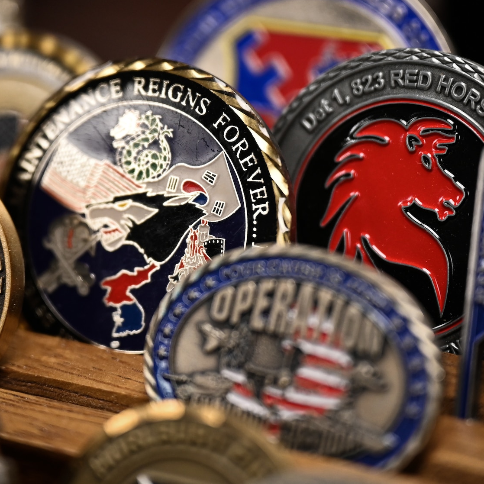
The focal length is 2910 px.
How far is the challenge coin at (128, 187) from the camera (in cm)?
48.4
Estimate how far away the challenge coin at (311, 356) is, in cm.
44.9
